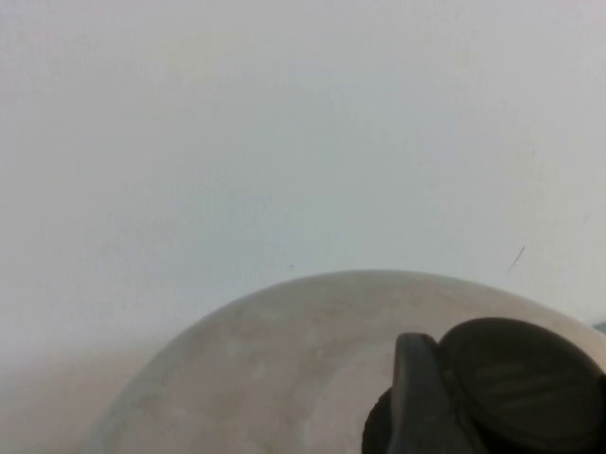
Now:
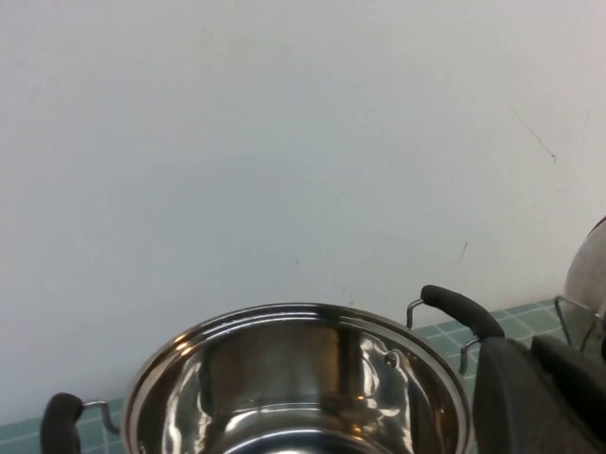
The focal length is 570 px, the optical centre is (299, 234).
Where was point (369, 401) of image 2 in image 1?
out of view
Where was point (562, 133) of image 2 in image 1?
out of view
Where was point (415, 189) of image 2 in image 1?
[465, 185]
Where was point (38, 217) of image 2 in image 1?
out of view
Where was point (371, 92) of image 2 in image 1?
[439, 23]
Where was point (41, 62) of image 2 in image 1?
out of view
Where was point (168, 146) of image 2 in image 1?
[82, 73]
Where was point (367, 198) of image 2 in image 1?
[399, 193]
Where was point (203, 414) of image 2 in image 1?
out of view
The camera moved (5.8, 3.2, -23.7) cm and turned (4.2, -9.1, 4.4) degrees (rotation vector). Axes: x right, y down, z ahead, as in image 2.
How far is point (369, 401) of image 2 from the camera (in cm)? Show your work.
In image 1: out of view, so can't triangulate
Depth: about 50.6 cm
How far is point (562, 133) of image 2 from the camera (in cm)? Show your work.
In image 1: out of view, so can't triangulate
Depth: about 67.2 cm
